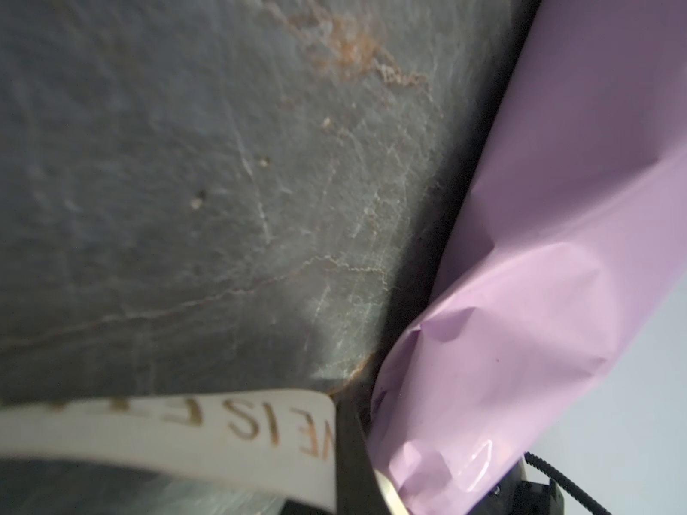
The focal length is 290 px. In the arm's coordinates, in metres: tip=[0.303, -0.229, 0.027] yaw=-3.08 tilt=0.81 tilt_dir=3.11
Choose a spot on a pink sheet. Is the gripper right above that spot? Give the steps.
Pink sheet: at (604, 177)
Going straight down, the gripper lands at: (298, 394)
Offset right in the picture ≈ 0.069 m
Offset up in the picture ≈ 0.068 m
Picture right, in the arm's axes = (cos(yaw), sin(yaw)) = (cos(-3.08), sin(-3.08)) = (-0.998, -0.062)
Picture up, in the arm's axes = (-sin(yaw), cos(yaw)) = (0.062, -0.998)
Move = offset right * picture right + offset up * picture up = 0.069 * (-0.998, -0.062) + 0.068 * (0.062, -0.998) = (-0.065, -0.072) m
Goal = tip + move = (0.303, -0.229) + (-0.065, -0.072) = (0.238, -0.301) m
Length of the move = sqrt((-0.065)^2 + (-0.072)^2) = 0.097 m
Lined up (within 0.02 m)? 0.097 >= 0.02, so no
